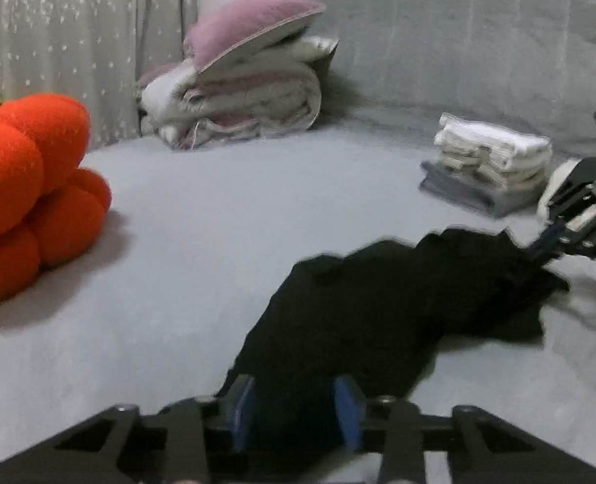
Can you tell how far the spot at pixel (7, 196) is from the camera?
Answer: Depth: 11.7 inches.
Give me the depth of the spot at pixel (546, 67).
Answer: It's roughly 26.2 inches from the lens.
I need the actual distance from the spot at pixel (7, 196) to the spot at pixel (546, 67), not the on-screen one.
Answer: Roughly 41.3 inches in a straight line.
Tell me the distance from the camera to the spot at pixel (283, 252).
Answer: Close to 17.2 inches.
Find the distance between the spot at pixel (89, 276) and the camera.
Answer: Looks like 15.6 inches.
What's the range from the camera to the spot at pixel (98, 126)?
Answer: Around 82.8 inches.
